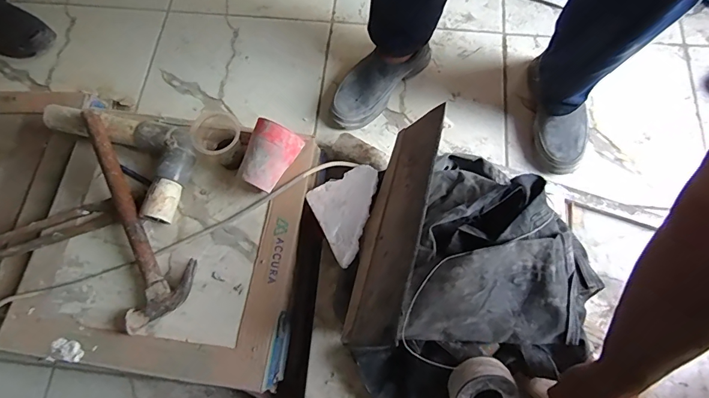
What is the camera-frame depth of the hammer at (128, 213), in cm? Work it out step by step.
Opposite edges: (89, 109), (134, 334)
True size across the line of sight ≈ 34.6 cm
Size in the image = √((134 − 89)² + (334 − 109)²) = 229 px
Focal length ≈ 410 px
Distance from the camera = focal length × true size / size in the image = 410 × 34.6 / 229 = 61.9 cm
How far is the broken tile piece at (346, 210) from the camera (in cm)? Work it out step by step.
Opposite edges: (309, 190), (347, 267)
True size across the line of sight ≈ 13.1 cm
Size in the image = √((347 − 309)² + (267 − 190)²) = 86 px
Distance from the camera = focal length × true size / size in the image = 410 × 13.1 / 86 = 62.5 cm
